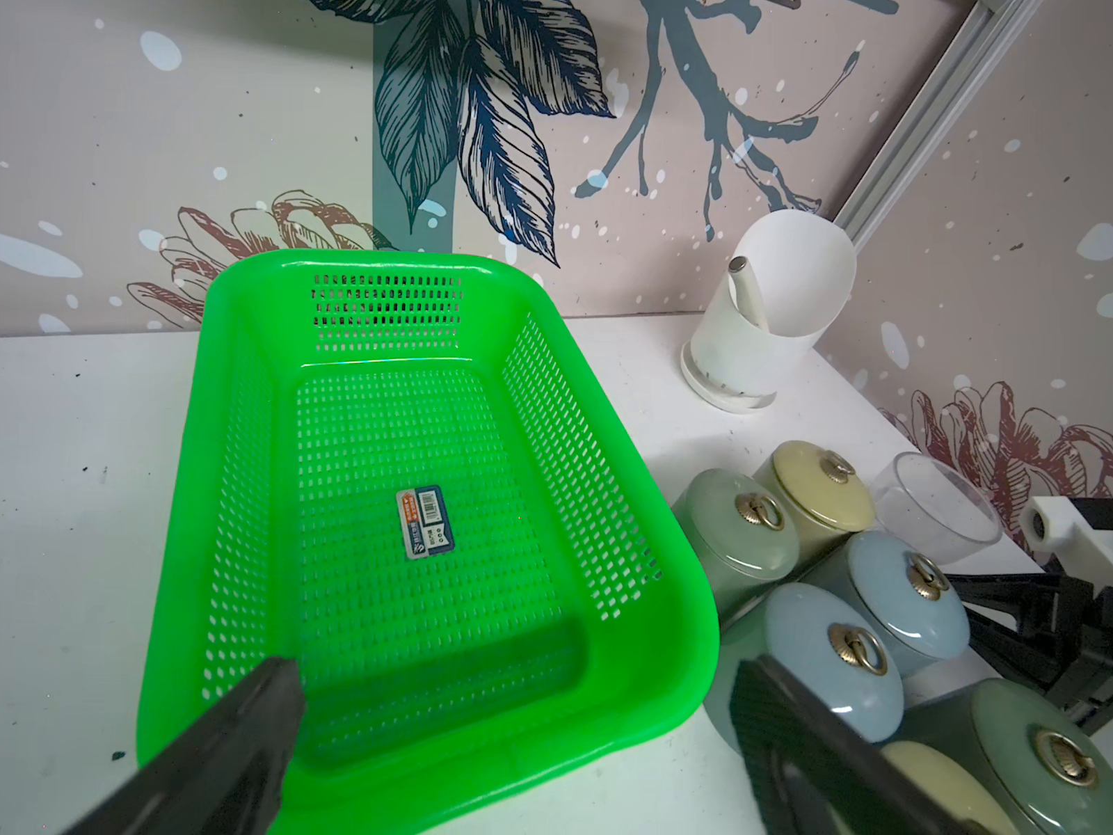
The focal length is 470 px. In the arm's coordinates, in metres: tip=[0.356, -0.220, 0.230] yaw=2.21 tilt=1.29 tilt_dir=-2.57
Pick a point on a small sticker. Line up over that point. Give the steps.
Small sticker: at (426, 522)
Going straight down, the gripper lands at: (447, 796)
Offset right in the image ≈ -0.023 m
Offset up in the image ≈ 0.167 m
Image right, in the arm's axes = (cos(yaw), sin(yaw)) = (cos(2.21), sin(2.21)) = (-0.597, 0.803)
Image up, in the arm's axes = (-sin(yaw), cos(yaw)) = (-0.803, -0.597)
Move = offset right × image right + offset up × image up = -0.023 × (-0.597, 0.803) + 0.167 × (-0.803, -0.597) = (-0.120, -0.118) m
New position = tip + move = (0.356, -0.220) + (-0.120, -0.118) = (0.236, -0.338) m
Distance to move = √((-0.120)² + (-0.118)²) = 0.168 m
Lined up to begin with (within 0.02 m)? 0.168 ≥ 0.02, so no
